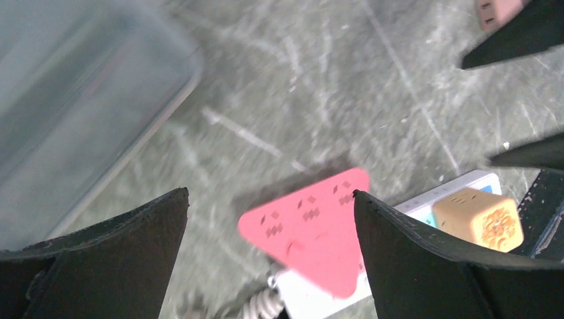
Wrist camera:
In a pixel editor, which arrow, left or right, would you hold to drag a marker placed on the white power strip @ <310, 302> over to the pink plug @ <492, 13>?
right

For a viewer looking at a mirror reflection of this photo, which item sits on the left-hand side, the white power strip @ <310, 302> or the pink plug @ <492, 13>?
the pink plug

